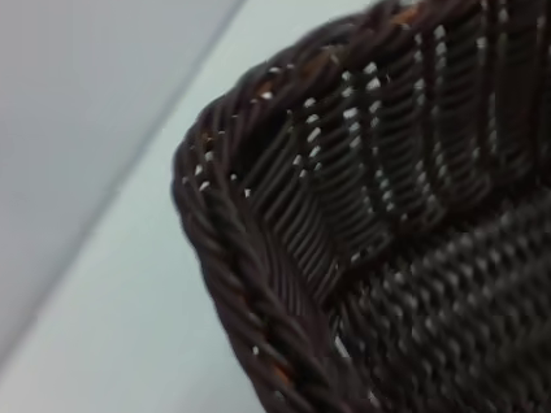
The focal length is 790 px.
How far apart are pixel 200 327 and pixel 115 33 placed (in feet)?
0.575

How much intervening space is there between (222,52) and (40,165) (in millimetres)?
131

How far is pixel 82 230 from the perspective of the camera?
505 millimetres

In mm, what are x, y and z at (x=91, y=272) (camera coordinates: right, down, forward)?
(-117, 42, 500)

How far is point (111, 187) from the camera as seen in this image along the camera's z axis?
50.8 cm

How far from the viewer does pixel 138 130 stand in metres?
0.496

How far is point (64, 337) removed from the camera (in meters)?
0.490

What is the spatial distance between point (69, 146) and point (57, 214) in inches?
1.82

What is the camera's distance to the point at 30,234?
1.541 ft

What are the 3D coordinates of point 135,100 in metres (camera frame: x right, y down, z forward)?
(-0.086, -0.065, 0.482)

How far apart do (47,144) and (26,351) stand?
14.0cm

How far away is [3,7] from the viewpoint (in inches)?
15.32

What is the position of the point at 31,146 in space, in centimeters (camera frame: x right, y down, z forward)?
(-13.7, -3.4, 44.1)

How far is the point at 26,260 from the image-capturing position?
1.566ft

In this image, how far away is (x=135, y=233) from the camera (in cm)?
49.6

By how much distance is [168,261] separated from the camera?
0.478 metres

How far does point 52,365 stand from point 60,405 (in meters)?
0.027
